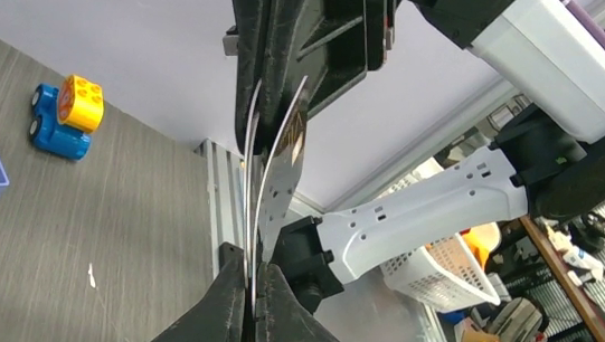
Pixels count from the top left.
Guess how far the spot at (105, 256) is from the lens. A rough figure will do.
19 inches.
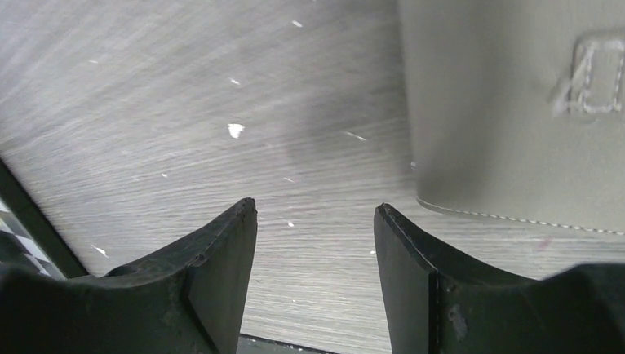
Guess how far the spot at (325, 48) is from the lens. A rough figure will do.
5 inches.
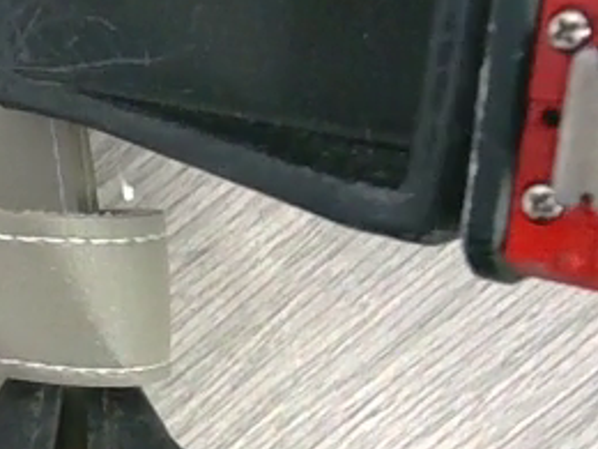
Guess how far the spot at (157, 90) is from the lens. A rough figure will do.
4 inches.
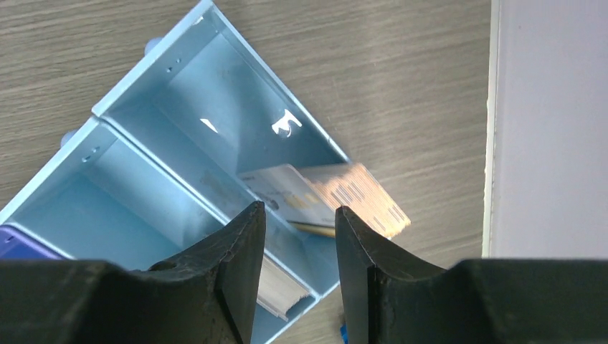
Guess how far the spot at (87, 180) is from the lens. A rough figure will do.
9 inches.
